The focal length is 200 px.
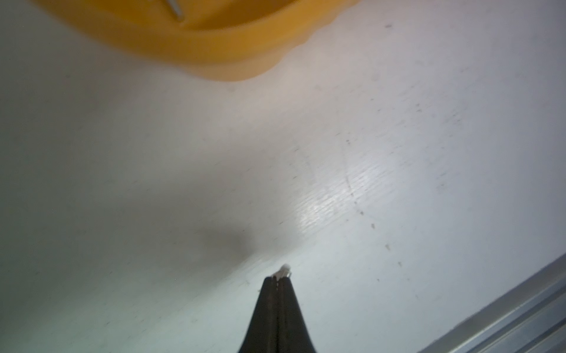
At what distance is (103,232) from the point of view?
0.11 m

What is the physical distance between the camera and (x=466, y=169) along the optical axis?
0.430ft

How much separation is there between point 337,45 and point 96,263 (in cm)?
17.8

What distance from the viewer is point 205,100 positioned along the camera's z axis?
105mm

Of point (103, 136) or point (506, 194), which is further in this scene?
point (506, 194)

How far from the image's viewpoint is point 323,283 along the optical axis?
13.3cm

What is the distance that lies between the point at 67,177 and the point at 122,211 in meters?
0.03

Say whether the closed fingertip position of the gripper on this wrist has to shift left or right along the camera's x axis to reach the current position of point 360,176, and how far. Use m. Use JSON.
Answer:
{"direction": "right", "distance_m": 0.050}

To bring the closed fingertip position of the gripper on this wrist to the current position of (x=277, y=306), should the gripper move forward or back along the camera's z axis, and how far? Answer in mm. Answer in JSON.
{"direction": "back", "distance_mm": 21}

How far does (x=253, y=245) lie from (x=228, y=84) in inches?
3.47

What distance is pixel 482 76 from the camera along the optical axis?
12.2 cm

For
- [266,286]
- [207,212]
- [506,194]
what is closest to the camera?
[266,286]

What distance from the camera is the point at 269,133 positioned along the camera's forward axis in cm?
11.2

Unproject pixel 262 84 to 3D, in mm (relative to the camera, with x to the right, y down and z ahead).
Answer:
(-10, -45, 107)

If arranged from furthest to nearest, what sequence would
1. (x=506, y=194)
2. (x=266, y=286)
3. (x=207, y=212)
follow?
1. (x=506, y=194)
2. (x=207, y=212)
3. (x=266, y=286)

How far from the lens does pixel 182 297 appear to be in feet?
0.41

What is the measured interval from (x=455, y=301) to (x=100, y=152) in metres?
0.25

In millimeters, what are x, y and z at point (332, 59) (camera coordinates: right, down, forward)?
(28, -59, 109)

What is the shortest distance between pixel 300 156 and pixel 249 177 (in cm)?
3.2

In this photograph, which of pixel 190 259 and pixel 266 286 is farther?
pixel 190 259

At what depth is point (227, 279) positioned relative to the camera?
0.12 metres

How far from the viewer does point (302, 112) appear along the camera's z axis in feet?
0.37

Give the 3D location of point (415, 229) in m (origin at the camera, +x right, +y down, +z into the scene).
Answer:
(0.091, 0.035, 0.134)

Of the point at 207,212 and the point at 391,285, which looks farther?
the point at 391,285

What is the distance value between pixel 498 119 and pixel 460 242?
3.17 inches

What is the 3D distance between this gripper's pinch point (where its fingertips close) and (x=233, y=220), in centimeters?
4.4

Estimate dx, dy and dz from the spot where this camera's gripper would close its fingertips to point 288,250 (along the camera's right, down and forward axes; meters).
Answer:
(0.005, -0.005, 0.031)
